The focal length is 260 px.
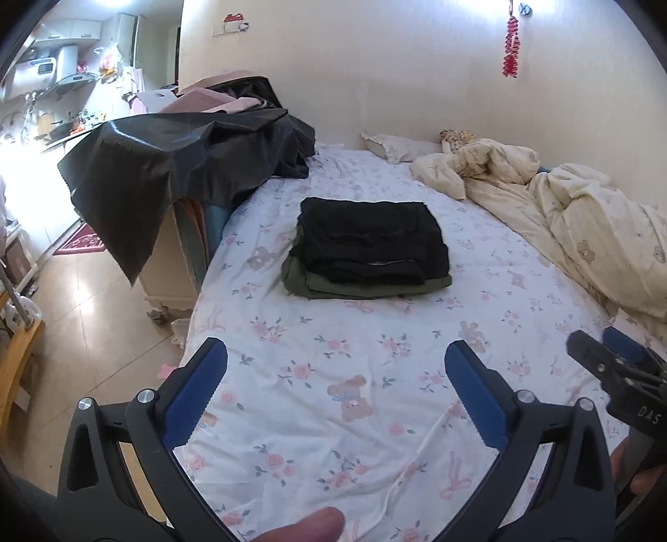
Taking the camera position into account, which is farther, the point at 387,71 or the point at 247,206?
the point at 387,71

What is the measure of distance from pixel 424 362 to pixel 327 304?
0.186 meters

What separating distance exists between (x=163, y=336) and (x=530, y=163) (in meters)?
1.692

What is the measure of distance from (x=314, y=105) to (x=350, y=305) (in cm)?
138.2

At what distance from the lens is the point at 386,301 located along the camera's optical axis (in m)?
0.451

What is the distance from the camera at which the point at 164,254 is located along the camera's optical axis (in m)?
0.656

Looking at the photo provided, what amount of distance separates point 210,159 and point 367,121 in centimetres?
133.8

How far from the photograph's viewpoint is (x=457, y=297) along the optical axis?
18.67 inches

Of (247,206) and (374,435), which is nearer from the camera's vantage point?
(374,435)

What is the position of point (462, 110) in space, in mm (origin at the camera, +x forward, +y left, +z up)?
(1404, -905, 1110)

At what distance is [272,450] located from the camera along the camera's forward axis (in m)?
0.225

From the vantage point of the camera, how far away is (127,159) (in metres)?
0.347

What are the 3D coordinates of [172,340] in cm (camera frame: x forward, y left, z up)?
(80.3, 61.1, -27.4)

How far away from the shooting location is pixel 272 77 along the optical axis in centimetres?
117.5

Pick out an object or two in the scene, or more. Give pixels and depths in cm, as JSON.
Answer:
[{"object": "black pants", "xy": [371, 242], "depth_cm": 47.1}, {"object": "bed", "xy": [334, 417], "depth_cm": 27.1}]

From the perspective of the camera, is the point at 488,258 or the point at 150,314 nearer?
the point at 488,258

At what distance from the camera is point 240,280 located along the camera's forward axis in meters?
0.439

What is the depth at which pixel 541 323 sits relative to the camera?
409 millimetres
